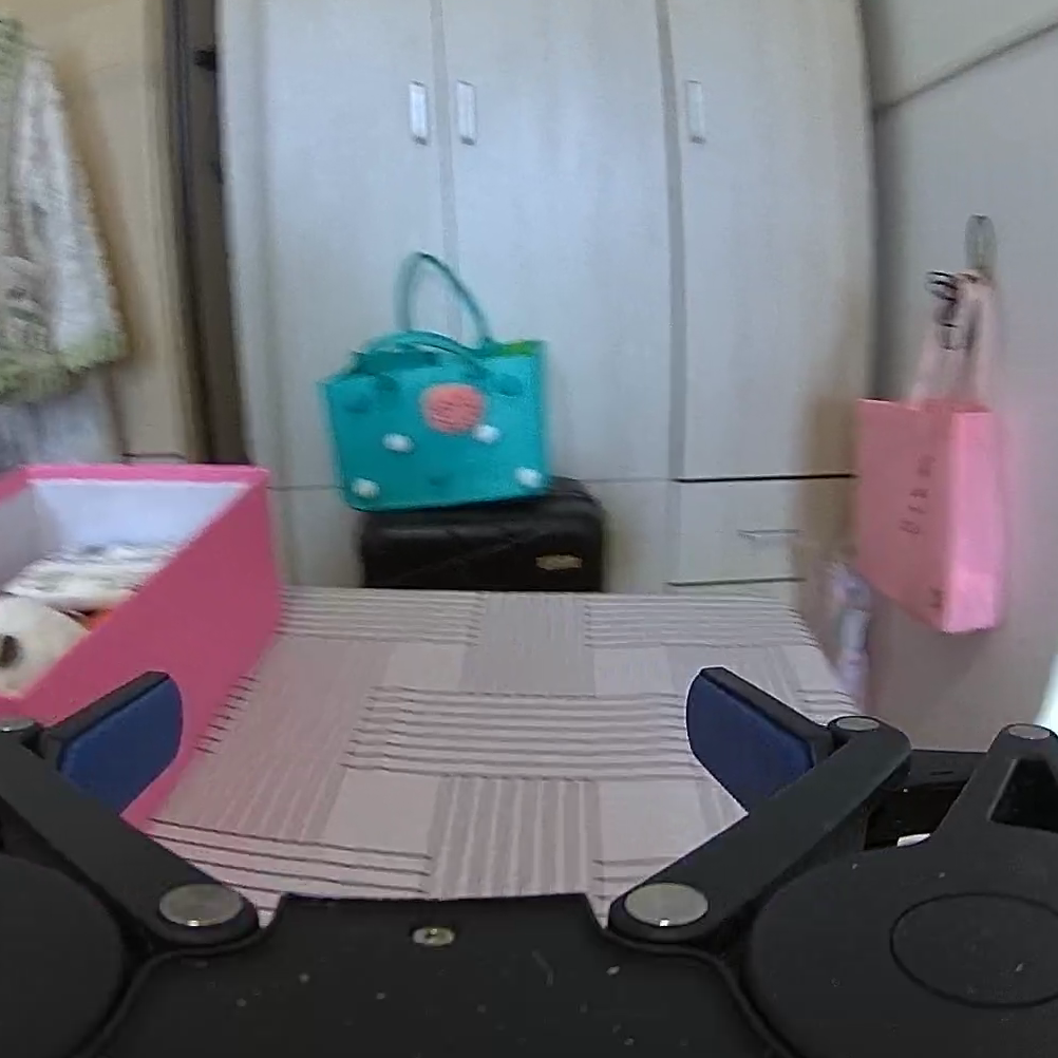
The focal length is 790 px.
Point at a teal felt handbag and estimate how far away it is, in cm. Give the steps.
Position in the image: (432, 419)
Opposite edges: (320, 388), (543, 372)
Size in the image = √((543 - 320)² + (388 - 372)²) = 224 px
Real size ≈ 29.1 cm
Depth = focal length · real size / size in the image = 790 · 29.1 / 224 = 102.6 cm
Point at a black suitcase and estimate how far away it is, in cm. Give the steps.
Position in the image: (544, 543)
Opposite edges: (360, 535), (604, 535)
Size in the image = 604 - 360 = 244 px
Real size ≈ 32.4 cm
Depth = focal length · real size / size in the image = 790 · 32.4 / 244 = 104.9 cm
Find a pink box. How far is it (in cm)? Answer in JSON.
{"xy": [204, 619], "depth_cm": 38.8}
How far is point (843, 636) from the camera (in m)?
1.108
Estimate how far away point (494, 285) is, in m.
1.138
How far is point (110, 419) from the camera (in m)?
1.341
